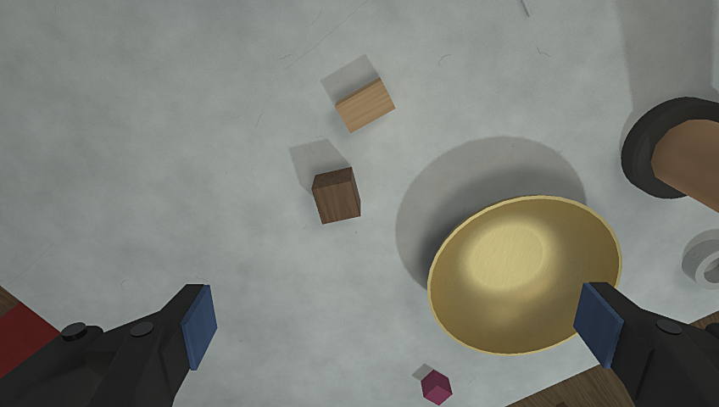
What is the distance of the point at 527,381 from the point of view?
1.622 feet

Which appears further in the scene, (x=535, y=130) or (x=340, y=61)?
(x=535, y=130)

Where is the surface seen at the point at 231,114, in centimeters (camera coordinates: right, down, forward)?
(-11.3, -7.8, 35.9)

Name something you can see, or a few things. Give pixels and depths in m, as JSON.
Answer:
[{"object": "cube", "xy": [337, 195], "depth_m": 0.352}, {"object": "bowl", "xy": [520, 273], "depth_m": 0.424}, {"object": "block", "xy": [365, 105], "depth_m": 0.335}]

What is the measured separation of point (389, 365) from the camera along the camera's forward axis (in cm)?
48.3

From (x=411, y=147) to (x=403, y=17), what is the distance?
109 mm

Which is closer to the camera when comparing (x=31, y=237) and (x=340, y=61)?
(x=340, y=61)

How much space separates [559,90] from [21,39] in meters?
0.451

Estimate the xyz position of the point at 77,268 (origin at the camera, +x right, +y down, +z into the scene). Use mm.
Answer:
(-294, 68, 424)

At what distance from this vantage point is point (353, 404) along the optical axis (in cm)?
50.9

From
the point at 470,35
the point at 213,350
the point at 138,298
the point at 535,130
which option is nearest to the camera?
the point at 470,35

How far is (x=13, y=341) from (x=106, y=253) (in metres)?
1.429

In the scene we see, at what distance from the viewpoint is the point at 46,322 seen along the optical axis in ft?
5.020

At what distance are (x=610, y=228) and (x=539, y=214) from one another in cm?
5.9

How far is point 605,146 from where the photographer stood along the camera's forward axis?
372mm

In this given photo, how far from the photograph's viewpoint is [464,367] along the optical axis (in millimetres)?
484

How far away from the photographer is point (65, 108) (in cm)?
35.6

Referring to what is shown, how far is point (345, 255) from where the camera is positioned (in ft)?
1.375
